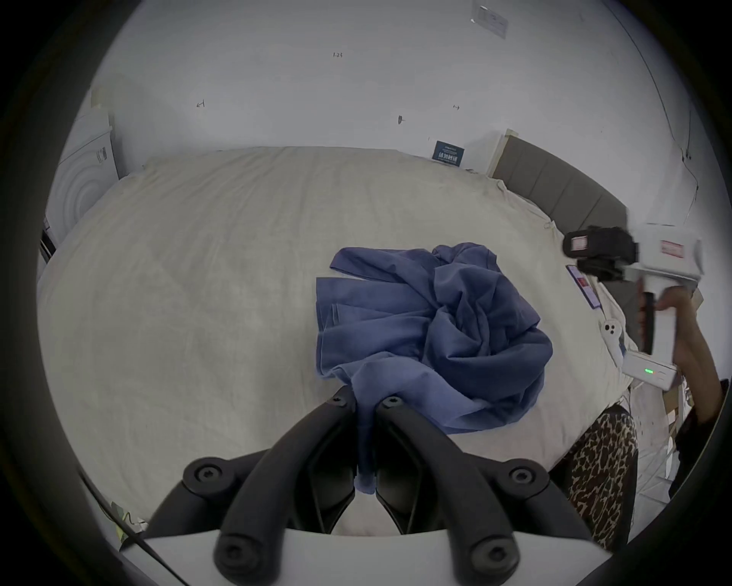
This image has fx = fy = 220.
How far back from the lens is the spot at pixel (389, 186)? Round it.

22 inches

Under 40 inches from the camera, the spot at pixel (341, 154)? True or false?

true

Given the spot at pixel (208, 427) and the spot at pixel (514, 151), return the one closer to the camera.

the spot at pixel (208, 427)

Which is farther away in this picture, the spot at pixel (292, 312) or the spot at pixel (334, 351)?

the spot at pixel (292, 312)

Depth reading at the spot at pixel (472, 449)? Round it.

7 inches

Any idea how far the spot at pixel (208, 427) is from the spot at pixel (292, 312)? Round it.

6 inches

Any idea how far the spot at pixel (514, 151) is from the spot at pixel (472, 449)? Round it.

49 inches

